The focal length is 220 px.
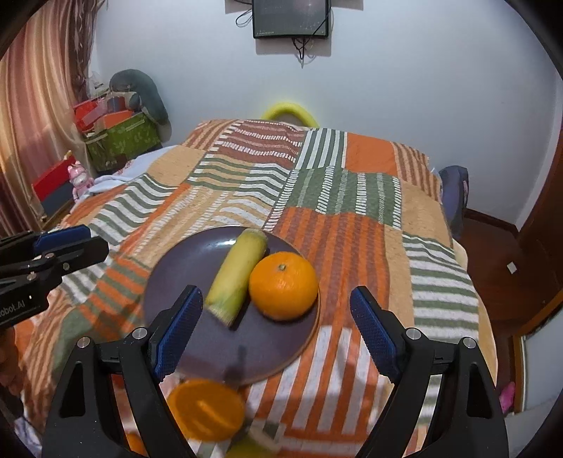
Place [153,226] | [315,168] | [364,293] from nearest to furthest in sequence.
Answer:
[364,293], [153,226], [315,168]

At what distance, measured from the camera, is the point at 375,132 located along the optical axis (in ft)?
3.515

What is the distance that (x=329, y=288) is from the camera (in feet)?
0.780

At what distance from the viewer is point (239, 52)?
3.001 ft

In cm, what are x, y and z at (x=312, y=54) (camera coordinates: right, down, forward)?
(19.4, -94.5, 85.3)

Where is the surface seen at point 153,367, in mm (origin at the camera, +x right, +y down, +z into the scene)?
(-42, 46, 56)

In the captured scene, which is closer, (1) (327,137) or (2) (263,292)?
(2) (263,292)

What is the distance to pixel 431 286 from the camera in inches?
8.88

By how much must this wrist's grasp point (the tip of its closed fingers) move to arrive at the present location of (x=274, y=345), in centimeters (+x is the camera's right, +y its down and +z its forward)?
(-0.2, 7.0, 5.9)

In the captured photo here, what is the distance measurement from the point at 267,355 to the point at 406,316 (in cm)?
15.9

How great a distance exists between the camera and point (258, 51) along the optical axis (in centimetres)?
89.7

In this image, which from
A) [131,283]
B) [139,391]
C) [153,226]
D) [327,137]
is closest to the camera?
[139,391]

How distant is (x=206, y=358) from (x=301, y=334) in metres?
0.095

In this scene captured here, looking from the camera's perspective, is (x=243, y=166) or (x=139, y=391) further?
(x=243, y=166)

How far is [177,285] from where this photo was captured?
0.763 ft

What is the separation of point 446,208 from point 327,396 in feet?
4.083

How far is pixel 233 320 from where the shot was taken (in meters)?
0.192

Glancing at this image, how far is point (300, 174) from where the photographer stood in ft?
1.357

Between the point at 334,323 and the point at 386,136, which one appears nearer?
the point at 334,323

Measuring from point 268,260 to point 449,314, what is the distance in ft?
0.783

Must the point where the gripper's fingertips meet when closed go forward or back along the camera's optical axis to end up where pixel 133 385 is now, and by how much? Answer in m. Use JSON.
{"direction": "back", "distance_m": 0.086}

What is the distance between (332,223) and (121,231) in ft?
1.122

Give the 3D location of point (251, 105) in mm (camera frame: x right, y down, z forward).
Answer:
(-146, -770, 1149)

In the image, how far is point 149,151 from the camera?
1344mm

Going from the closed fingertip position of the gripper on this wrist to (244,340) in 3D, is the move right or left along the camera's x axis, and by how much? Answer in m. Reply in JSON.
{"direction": "left", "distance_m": 0.032}

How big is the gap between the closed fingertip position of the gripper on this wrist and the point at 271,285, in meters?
0.060

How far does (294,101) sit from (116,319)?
1.263 metres
